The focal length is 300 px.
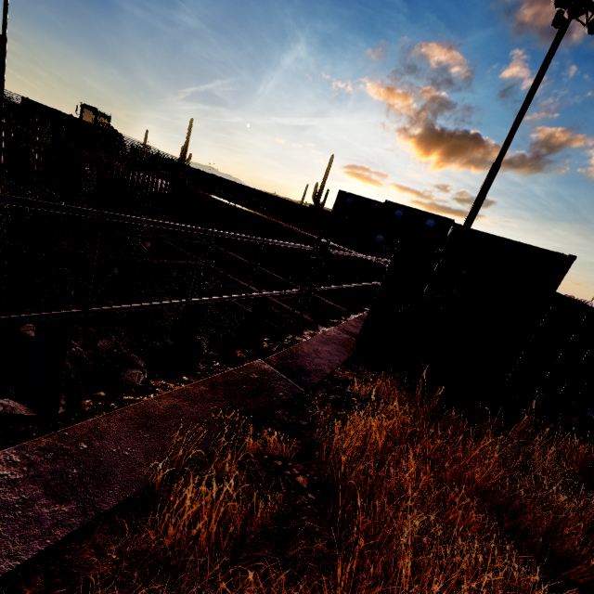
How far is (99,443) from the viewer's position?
67.2 inches

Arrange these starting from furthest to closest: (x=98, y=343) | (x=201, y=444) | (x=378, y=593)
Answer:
(x=98, y=343) → (x=201, y=444) → (x=378, y=593)

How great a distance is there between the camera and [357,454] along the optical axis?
7.26ft

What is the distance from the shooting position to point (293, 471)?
2.02m

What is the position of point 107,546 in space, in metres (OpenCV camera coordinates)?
(-0.84, 1.10, 1.31)

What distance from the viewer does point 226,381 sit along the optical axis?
2.64m

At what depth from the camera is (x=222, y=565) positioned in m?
1.37

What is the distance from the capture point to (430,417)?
10.8 feet

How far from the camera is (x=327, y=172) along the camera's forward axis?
39312 millimetres

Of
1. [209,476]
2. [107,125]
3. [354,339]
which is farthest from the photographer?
[107,125]

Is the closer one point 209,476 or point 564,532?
point 209,476

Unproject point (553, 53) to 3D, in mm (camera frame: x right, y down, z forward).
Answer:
(9012, -8556, 10430)

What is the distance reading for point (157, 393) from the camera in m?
2.28

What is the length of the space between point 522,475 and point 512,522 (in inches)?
20.3

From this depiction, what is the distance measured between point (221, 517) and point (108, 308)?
125cm

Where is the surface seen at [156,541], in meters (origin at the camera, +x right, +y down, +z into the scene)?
(-0.63, 1.09, 1.33)

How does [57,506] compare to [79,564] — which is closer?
[79,564]

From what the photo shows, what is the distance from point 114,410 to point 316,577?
1560 mm

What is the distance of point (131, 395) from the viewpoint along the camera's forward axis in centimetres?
217

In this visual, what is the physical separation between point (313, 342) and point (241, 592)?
2.98m

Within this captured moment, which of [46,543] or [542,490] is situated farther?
[542,490]

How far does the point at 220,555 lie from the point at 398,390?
260cm

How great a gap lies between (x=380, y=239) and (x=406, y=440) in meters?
24.2
